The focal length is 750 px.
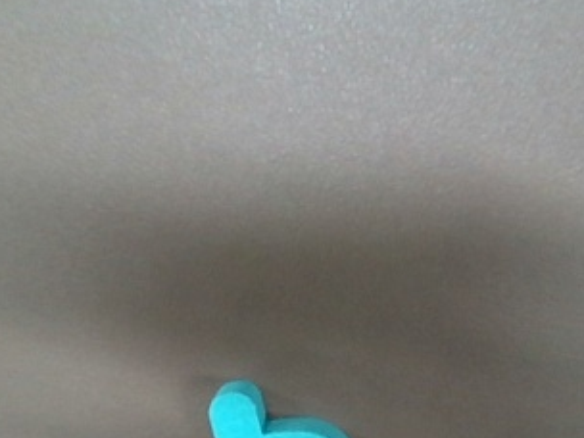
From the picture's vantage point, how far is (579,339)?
0.141 metres

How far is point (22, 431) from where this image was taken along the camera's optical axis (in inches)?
5.95

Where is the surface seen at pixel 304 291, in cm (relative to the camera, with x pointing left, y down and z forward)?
(-0.3, 1.4, 14.3)

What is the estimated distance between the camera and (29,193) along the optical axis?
0.472 feet

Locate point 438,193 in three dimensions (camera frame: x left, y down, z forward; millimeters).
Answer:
(-27, -5, 139)

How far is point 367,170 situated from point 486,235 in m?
0.026

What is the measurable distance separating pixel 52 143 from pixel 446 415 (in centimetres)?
9.2

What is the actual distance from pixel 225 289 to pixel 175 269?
0.010 metres

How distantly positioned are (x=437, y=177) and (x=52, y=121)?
0.072 metres

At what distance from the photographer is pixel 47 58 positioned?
0.460 ft

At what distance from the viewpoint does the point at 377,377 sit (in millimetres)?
145

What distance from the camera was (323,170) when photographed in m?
0.140

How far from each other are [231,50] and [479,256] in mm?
60

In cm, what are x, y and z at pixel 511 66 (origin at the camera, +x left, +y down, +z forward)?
(-4.0, -2.7, 13.5)

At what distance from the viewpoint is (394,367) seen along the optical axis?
144 millimetres

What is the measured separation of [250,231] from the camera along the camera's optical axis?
0.142 meters

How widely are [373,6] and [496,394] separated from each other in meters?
0.077

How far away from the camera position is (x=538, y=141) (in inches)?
5.36
